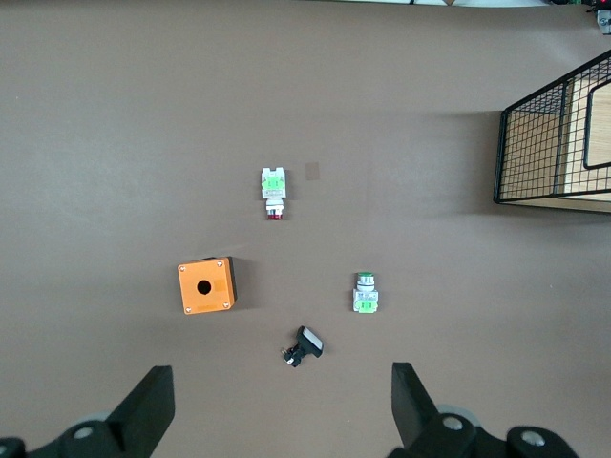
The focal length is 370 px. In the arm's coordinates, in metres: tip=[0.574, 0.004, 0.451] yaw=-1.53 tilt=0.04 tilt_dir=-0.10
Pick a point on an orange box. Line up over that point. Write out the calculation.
Orange box: at (206, 279)
Where the gripper would land: (301, 257)
Error right in the image ~ -0.143 m
Error up in the image ~ -0.024 m
Image right, in the arm's axes = (cos(yaw), sin(yaw)) = (cos(-1.53), sin(-1.53)) = (0.041, -0.999)
Image up, in the arm's axes = (-sin(yaw), cos(yaw)) = (0.999, 0.041)
Move = error right * image right + error up * image up = -0.143 * (0.041, -0.999) + (-0.024) * (0.999, 0.041) = (-0.030, 0.142) m
New position = tip + move = (0.574, 0.004) + (-0.030, 0.142) = (0.544, 0.146) m
Distance to move = sqrt((-0.030)**2 + 0.142**2) = 0.145 m
Lined up before the move (within 0.02 m)? 0.145 >= 0.02, so no
